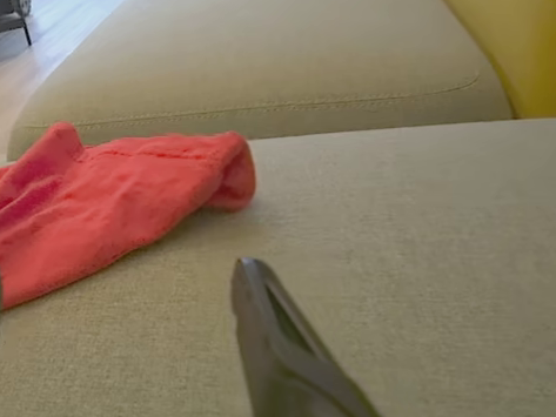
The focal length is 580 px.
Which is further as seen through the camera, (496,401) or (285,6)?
(285,6)

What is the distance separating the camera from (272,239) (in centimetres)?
32.3

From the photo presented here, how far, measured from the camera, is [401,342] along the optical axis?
260 millimetres

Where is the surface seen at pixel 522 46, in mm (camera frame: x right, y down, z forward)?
(224, -154, 628)

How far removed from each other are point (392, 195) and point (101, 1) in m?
2.58

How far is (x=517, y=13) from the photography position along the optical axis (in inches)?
25.13

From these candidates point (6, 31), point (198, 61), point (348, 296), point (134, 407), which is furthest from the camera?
point (6, 31)

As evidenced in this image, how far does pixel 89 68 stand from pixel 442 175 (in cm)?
50.4

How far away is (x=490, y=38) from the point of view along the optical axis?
0.71 metres

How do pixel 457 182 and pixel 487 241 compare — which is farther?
pixel 457 182

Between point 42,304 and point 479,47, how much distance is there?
620 mm

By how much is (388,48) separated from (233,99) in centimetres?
17.1

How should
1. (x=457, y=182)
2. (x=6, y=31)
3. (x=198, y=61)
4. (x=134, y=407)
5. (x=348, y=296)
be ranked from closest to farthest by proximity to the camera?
(x=134, y=407) < (x=348, y=296) < (x=457, y=182) < (x=198, y=61) < (x=6, y=31)

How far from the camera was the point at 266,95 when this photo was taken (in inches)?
25.54

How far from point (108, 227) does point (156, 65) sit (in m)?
0.43

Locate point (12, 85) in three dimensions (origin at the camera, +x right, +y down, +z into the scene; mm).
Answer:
(-855, -408, 1790)

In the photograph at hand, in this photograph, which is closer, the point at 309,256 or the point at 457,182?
the point at 309,256

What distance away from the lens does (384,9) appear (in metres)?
0.78

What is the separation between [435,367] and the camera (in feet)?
0.81

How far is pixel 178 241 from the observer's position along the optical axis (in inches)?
12.76

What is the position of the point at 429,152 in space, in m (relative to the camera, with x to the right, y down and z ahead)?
(0.091, -0.036, 0.404)

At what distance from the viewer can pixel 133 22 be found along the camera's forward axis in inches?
34.67

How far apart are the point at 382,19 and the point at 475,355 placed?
0.58 m
